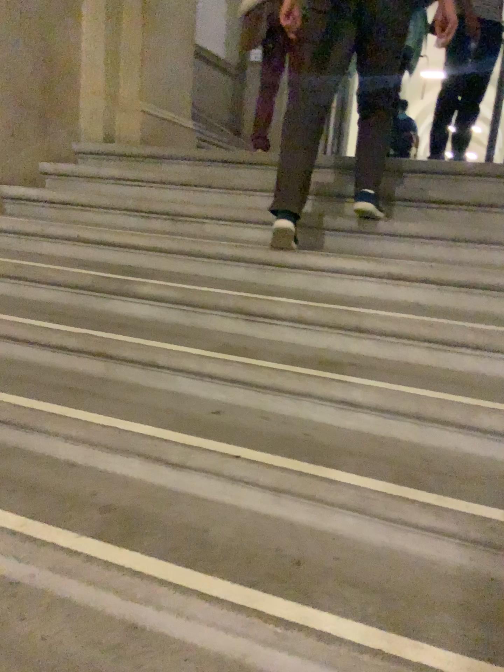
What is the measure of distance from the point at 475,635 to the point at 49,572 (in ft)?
3.02

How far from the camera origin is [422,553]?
51.3 inches

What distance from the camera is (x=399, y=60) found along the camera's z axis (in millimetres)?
2246

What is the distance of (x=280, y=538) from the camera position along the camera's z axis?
1.33 meters

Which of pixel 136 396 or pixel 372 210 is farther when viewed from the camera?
pixel 372 210

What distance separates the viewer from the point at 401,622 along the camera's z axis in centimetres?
109

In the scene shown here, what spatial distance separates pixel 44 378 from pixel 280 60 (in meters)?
2.71

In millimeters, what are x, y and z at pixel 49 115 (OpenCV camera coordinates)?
(-1212, -1284, 3338)

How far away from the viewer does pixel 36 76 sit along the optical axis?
10.5ft

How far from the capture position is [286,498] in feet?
4.61

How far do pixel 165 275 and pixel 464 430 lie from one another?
1.30m

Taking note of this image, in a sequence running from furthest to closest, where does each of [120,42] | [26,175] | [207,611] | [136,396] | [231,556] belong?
[120,42], [26,175], [136,396], [231,556], [207,611]

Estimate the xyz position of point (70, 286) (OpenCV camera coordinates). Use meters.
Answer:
(-0.75, -0.18, 2.31)

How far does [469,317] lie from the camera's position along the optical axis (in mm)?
1876

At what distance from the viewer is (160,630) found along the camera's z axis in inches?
48.3

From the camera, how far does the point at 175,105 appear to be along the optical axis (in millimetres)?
4160

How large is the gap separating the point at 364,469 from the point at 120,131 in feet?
9.83

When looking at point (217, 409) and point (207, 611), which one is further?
point (217, 409)

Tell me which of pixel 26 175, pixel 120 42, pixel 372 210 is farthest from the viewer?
pixel 120 42

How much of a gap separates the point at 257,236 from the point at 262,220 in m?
0.15

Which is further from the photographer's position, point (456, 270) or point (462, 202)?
point (462, 202)

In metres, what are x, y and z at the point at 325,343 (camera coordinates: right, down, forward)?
(0.25, 0.05, 1.88)

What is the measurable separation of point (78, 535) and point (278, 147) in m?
1.54
